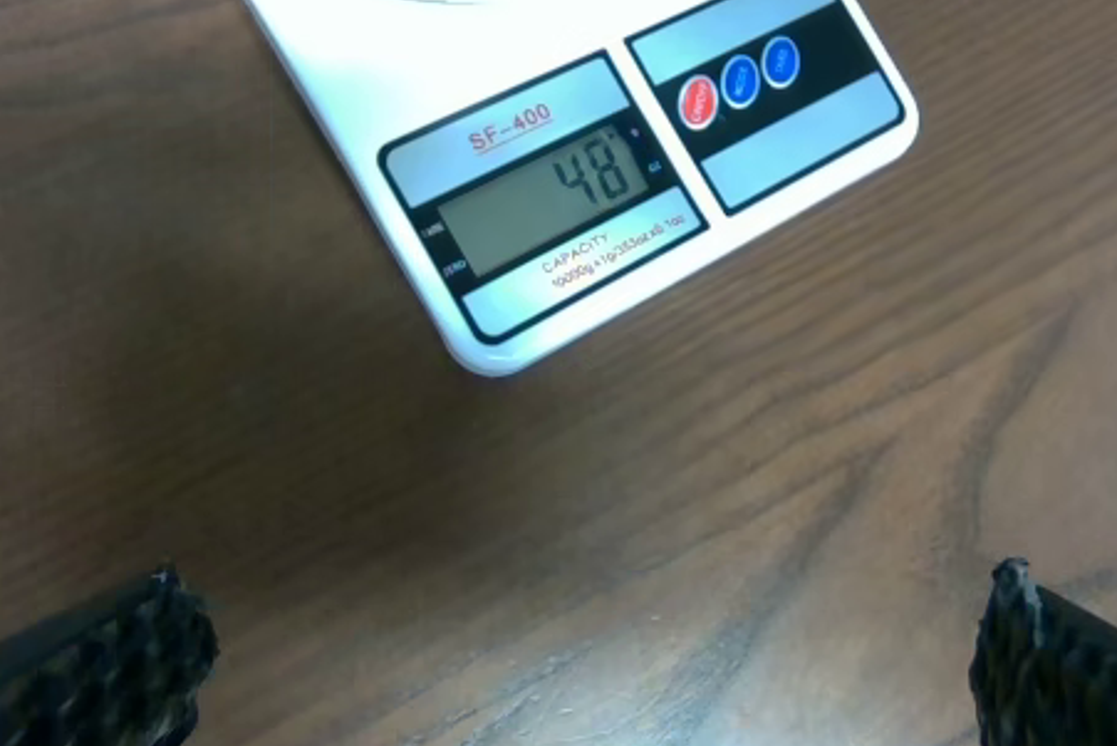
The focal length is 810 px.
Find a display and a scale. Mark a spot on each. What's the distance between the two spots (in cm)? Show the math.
Display: at (578, 179), depth ≈ 20.4 cm
Scale: at (595, 73), depth ≈ 21.0 cm
Offset across the image ≈ 3.0 cm
Depth offset = 21.0 - 20.4 = 0.6 cm
Distance = √(offset across the image² + depth offset²) = √(3.0² + 0.6²) = 3.1 cm
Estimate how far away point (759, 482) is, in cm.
20.7
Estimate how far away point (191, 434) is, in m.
0.188
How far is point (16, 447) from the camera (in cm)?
18.1
